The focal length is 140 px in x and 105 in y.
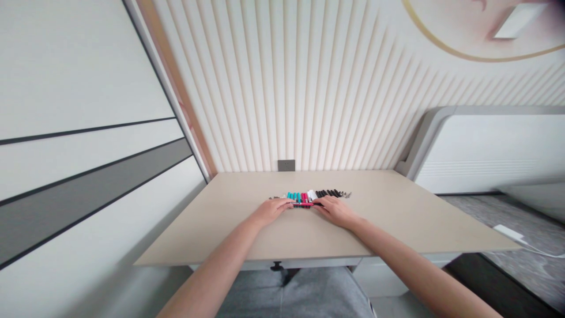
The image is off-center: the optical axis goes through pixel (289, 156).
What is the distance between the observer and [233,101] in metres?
0.524

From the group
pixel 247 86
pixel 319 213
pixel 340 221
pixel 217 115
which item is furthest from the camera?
pixel 217 115

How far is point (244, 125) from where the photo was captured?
22.95 inches

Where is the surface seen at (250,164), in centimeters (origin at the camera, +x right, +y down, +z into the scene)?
(-19.8, 5.1, 70.4)

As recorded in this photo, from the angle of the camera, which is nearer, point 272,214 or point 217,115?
point 272,214

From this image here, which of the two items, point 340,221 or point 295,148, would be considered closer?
point 340,221

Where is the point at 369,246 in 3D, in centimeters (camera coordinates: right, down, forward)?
(18.8, 28.0, 32.8)

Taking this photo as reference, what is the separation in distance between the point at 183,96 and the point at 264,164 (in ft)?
1.544

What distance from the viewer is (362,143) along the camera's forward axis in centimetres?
67.4

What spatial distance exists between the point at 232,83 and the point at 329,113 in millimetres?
388

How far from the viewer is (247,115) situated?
56.1 cm

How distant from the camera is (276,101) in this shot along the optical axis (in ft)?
1.742

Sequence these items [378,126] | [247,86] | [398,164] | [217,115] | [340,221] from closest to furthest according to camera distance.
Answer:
[340,221] → [247,86] → [217,115] → [378,126] → [398,164]

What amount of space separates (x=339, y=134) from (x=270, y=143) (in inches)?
12.77

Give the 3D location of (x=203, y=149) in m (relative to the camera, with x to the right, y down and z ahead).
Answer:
(-0.396, -0.042, 0.642)

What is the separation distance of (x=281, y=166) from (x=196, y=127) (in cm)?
43.8

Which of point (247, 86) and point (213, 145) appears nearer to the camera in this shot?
point (247, 86)

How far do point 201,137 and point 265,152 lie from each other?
289 millimetres

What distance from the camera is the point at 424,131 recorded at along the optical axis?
0.615 meters

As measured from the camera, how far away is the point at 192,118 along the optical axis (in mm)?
555

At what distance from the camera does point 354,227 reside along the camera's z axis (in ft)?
1.179

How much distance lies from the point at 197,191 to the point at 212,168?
0.518 ft

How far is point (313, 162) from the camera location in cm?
71.8
